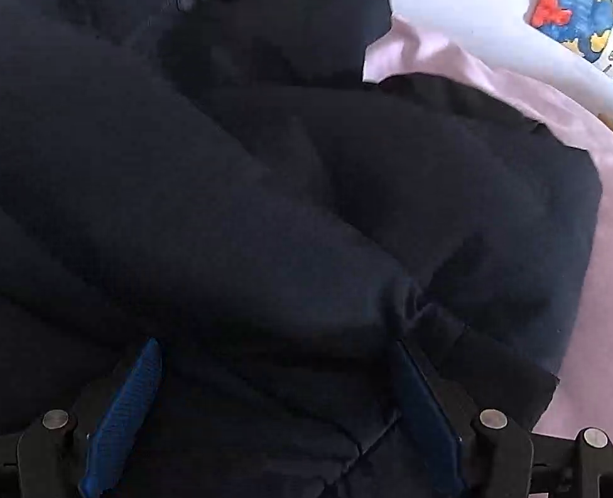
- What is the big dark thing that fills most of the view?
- It is a piece of dark, nearly black fabric, probably a garment.
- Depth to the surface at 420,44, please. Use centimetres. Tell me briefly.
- 28.7 cm, roughly.
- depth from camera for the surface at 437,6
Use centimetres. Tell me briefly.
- Estimated at 35.7 cm.
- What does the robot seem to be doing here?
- Handling or folding dark fabric
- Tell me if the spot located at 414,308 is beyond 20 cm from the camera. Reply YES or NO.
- NO.
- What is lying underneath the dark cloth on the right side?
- A pink cloth-like surface
